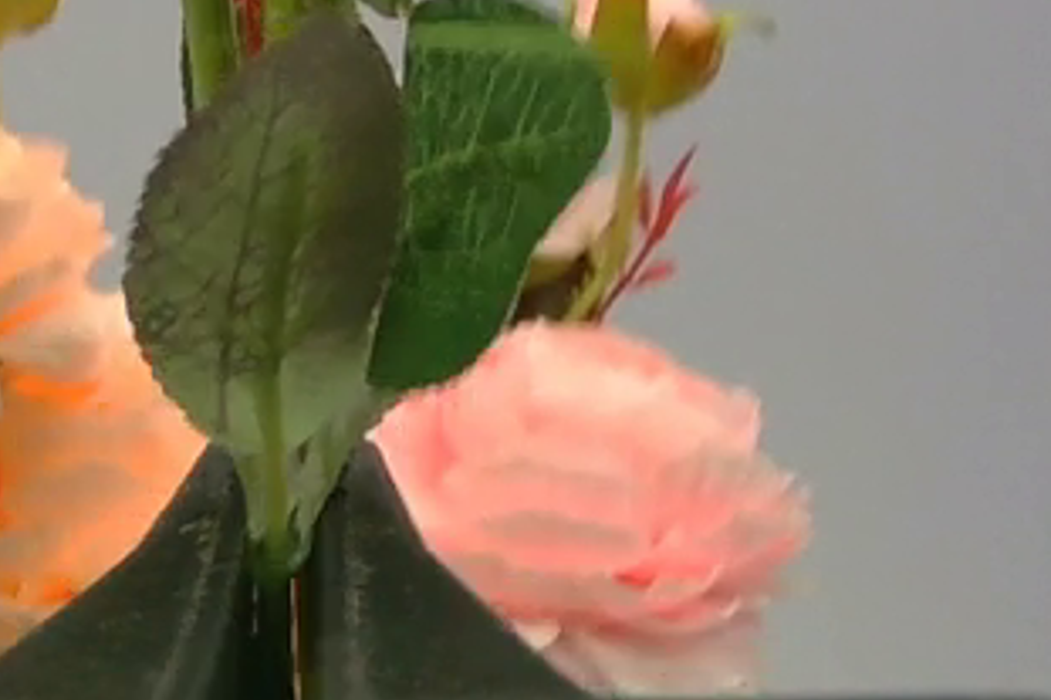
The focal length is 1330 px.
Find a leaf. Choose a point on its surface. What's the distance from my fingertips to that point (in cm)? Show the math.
Where the fingertips would meet: pixel (296, 477), depth ≈ 14.9 cm
Leaf: pixel (265, 245), depth ≈ 9.2 cm
Ahead = object depth - fingertip depth = 9.2 - 14.9 = -5.7 cm
Right of the fingertips ≈ 0.0 cm
Down from the fingertips ≈ -2.4 cm
Straight-line distance = √(ahead² + right² + down²) = √((-5.7)² + 0.0² + (-2.4)²) = 6.2 cm
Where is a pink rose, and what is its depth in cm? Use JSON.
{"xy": [596, 498], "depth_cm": 19.2}
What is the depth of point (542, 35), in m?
0.091
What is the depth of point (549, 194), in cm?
9.1
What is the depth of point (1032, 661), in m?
0.565
